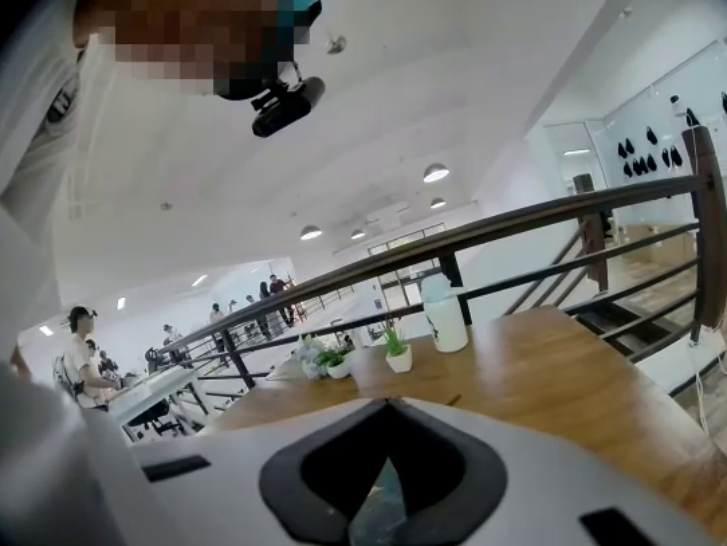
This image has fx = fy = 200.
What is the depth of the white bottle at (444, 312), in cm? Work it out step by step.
Physical size ≈ 7.9 cm
Edge pixels: (426, 318), (459, 308)
Size in pixels = √((459 - 426)² + (318 - 308)²) = 34 px
Depth = focal length × physical size / size in pixels = 200 × 7.9 / 34 = 46.5 cm
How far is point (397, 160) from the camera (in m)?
3.96
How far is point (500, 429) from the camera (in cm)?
6.6
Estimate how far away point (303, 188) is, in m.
4.09
